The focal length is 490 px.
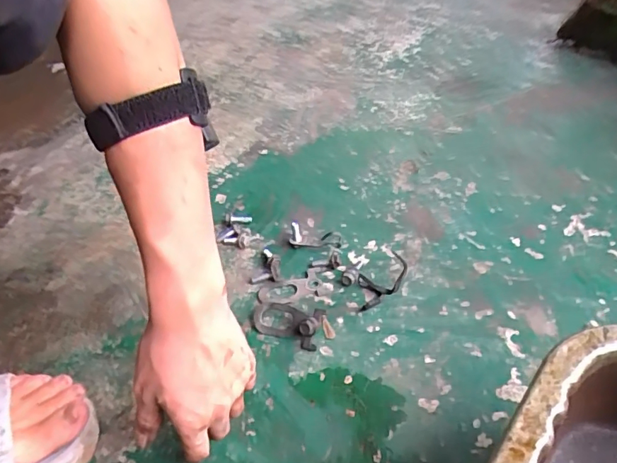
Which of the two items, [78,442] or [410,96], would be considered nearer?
[78,442]

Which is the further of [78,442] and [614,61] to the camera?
[614,61]

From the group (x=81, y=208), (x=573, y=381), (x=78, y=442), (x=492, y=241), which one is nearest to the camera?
(x=573, y=381)

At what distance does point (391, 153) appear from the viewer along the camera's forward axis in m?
0.733

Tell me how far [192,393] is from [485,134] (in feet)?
1.879

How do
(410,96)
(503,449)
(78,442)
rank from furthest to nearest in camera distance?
(410,96)
(78,442)
(503,449)

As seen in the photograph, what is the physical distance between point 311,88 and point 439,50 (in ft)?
1.002

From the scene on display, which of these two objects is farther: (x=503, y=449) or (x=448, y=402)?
(x=448, y=402)

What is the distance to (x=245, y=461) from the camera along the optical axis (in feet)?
1.320

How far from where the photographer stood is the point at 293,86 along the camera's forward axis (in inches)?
37.06

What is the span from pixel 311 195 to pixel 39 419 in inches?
15.53

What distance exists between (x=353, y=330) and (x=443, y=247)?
0.512 ft

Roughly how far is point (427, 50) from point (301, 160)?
489mm

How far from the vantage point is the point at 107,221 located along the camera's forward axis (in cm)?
66.9

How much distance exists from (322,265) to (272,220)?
4.37 inches

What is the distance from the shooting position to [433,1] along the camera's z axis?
117.5 cm

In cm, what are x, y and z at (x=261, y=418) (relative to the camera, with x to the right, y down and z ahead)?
(-4.1, 16.5, 42.9)

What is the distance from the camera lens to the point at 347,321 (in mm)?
503

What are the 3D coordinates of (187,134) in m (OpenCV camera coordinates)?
(-0.076, -0.061, 0.307)

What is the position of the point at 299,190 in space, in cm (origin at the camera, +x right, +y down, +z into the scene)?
(-1.2, -5.5, 66.1)

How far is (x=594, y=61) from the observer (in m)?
0.895

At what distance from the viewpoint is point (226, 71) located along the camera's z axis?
1051 millimetres

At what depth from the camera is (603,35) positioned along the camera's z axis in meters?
0.884
